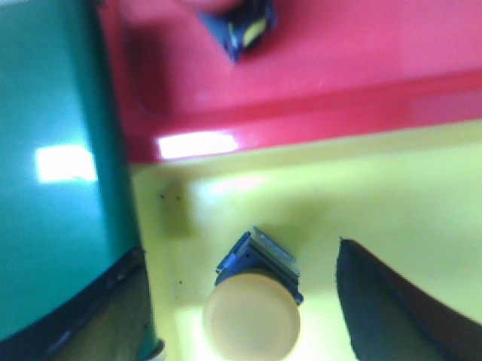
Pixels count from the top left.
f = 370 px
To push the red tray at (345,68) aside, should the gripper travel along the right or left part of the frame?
right
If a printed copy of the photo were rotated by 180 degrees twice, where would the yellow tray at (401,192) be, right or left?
right
